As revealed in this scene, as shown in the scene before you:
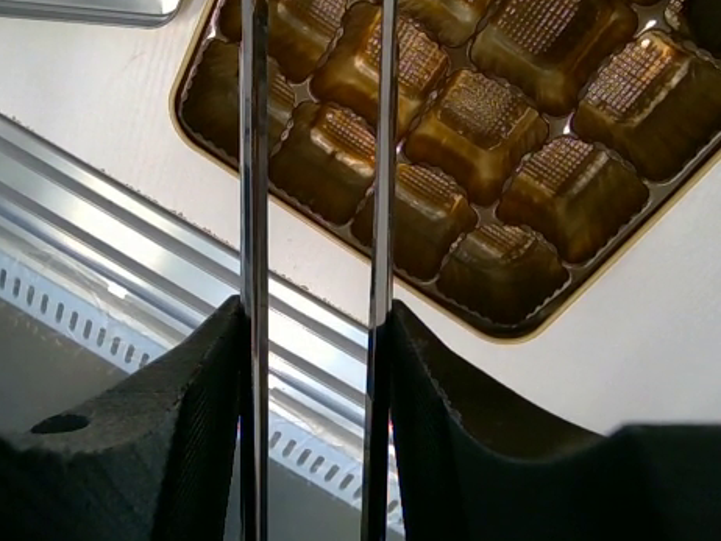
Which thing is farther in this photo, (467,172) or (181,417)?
(467,172)

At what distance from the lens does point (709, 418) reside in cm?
31.8

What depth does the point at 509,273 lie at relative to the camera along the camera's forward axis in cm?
27.7

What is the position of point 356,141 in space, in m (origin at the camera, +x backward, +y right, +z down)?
(-0.275, -0.002, -0.059)

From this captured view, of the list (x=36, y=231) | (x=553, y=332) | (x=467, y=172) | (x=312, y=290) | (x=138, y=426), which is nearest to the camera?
(x=138, y=426)

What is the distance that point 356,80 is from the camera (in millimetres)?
251

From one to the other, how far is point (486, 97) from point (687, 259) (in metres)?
0.120

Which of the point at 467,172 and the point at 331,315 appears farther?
the point at 331,315

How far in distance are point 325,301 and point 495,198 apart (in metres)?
0.135

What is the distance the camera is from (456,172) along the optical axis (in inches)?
9.64

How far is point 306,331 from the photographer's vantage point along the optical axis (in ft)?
1.156

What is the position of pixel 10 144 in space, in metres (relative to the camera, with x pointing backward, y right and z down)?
(-0.341, -0.204, -0.074)

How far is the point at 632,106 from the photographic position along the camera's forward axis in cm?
24.8

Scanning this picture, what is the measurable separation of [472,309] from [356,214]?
0.064 meters

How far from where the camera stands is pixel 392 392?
117 millimetres

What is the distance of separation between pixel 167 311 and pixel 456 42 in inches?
9.56

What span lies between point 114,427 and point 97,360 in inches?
14.54

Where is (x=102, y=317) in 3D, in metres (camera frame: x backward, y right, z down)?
(-0.387, -0.167, 0.030)

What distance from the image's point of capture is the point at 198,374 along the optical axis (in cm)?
9.4

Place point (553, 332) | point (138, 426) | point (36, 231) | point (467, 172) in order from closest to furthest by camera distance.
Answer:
point (138, 426) → point (467, 172) → point (553, 332) → point (36, 231)

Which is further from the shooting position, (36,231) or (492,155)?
(36,231)

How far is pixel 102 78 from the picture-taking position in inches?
12.08

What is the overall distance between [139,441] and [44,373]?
0.420 metres
